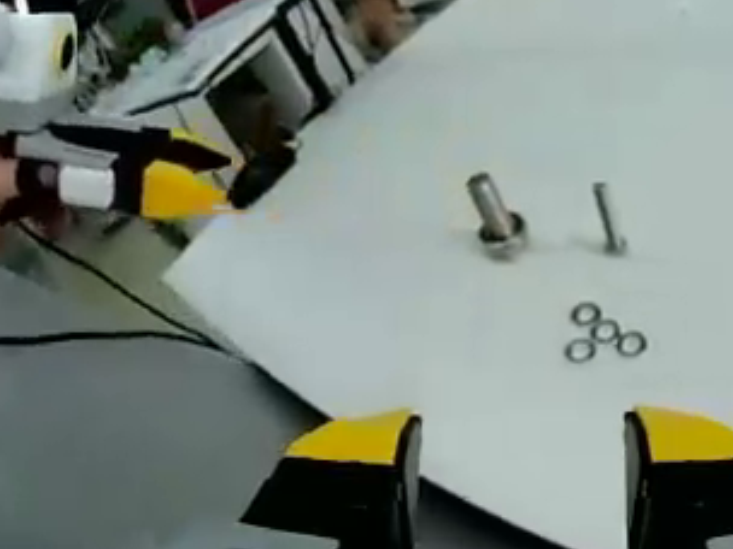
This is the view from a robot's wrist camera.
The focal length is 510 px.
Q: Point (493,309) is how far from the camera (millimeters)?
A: Looks like 347 mm.
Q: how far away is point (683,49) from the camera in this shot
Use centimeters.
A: Point (683,49) sits about 42.6 cm away.
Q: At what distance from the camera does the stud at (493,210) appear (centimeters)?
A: Close to 34.8 cm.
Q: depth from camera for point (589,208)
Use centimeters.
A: Roughly 35.8 cm.
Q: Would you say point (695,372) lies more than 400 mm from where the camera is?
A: No
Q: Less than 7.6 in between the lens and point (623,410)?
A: No
